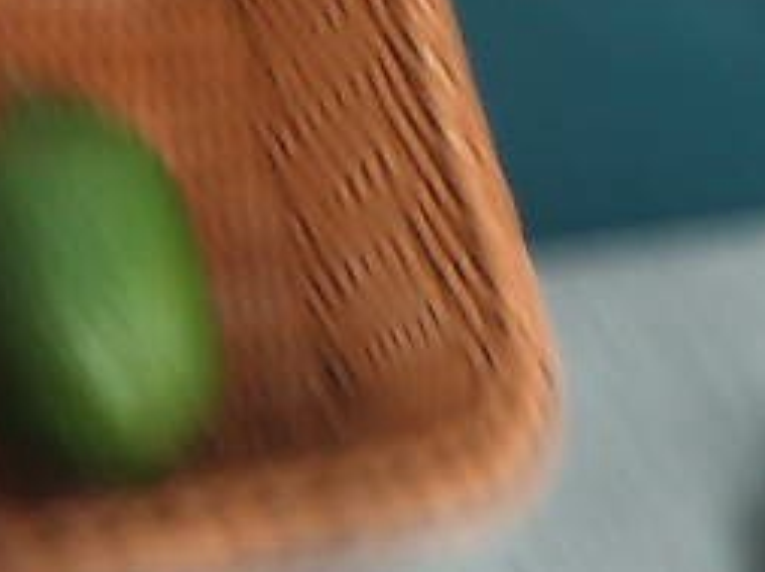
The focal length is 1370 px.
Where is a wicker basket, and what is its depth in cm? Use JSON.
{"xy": [403, 201], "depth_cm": 32.1}
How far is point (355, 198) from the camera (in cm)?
33.2
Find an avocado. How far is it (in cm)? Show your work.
Position in the image: (77, 286)
Opposite edges: (15, 106), (141, 482)
Size in pixels = √((141 - 15)² + (482 - 106)²) = 397 px
Actual size ≈ 8.2 cm
Distance = focal length · actual size / size in pixels = 1370 · 8.2 / 397 = 28.3 cm
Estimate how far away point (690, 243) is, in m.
0.407
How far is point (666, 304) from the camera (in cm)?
39.5
